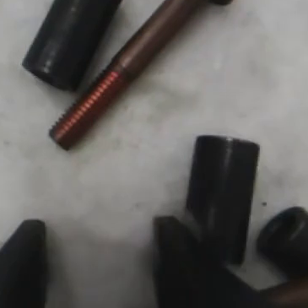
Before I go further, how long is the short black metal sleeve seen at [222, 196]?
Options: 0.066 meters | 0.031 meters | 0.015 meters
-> 0.031 meters
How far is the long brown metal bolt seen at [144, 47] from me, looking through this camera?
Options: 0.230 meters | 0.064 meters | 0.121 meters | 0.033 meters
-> 0.121 meters
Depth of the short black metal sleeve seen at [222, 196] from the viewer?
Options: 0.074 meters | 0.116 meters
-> 0.116 meters
